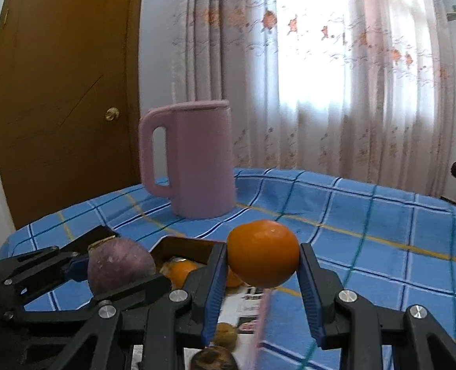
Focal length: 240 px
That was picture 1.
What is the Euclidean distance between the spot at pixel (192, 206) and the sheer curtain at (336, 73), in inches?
45.6 in.
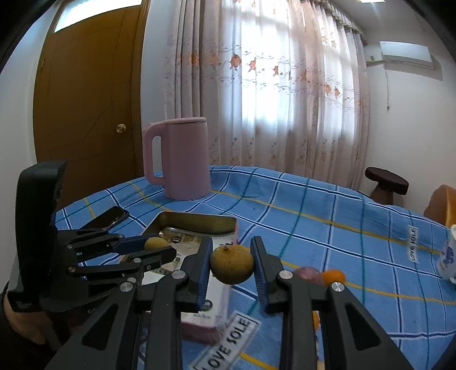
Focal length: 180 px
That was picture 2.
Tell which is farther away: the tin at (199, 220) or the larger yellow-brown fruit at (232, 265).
The tin.
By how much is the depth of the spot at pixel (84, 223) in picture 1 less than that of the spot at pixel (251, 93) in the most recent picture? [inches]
24.7 in.
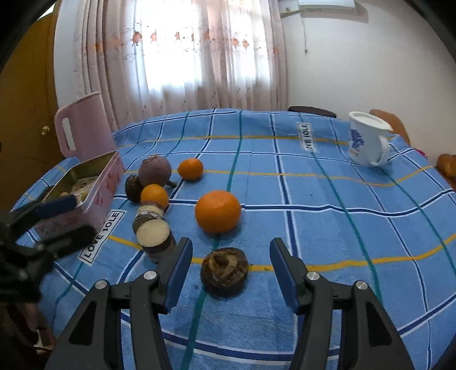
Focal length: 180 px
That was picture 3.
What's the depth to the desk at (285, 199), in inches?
8.3 in.
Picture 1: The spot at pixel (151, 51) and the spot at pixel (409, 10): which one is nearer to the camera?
The spot at pixel (151, 51).
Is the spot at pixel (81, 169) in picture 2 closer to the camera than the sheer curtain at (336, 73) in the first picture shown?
Yes.
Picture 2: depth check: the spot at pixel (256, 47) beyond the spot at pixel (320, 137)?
No.
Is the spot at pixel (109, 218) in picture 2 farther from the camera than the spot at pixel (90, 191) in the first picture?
No.
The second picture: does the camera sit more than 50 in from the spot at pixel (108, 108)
No.
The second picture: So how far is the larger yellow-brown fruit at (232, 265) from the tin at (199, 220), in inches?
9.1 in.
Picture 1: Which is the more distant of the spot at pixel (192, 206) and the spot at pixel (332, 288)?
The spot at pixel (192, 206).
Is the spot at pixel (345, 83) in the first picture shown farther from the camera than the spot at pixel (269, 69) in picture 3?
No.
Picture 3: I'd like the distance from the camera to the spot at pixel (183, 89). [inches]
45.0 in.
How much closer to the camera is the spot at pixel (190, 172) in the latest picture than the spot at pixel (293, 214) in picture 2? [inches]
4.9 in.
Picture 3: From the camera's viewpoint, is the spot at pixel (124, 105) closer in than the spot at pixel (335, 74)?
Yes.
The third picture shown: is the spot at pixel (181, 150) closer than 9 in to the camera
No.
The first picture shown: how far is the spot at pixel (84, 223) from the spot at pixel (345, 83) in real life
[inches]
54.4 in.
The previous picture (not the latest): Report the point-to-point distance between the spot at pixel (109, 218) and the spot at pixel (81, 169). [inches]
29.5 in.
